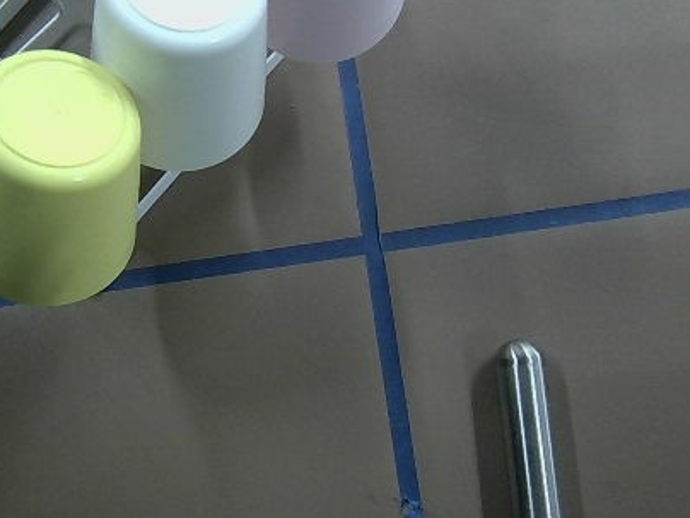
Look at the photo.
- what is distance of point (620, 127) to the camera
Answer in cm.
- 41.7 centimeters
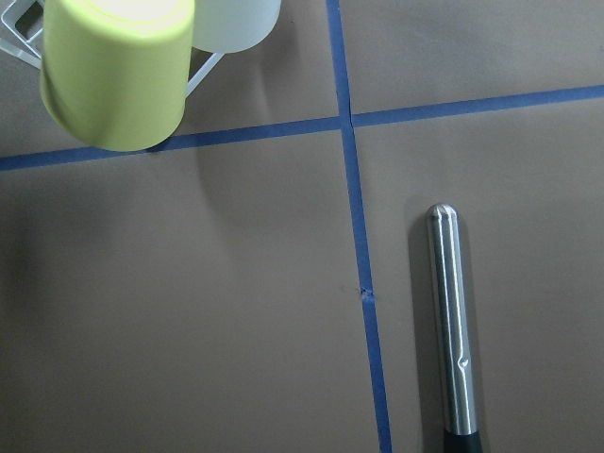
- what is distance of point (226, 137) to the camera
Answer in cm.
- 33.1 centimeters
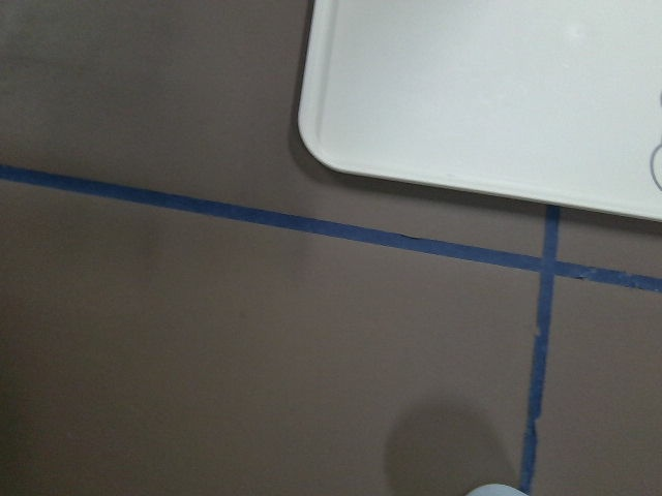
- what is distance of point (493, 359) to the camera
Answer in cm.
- 31.5 centimeters
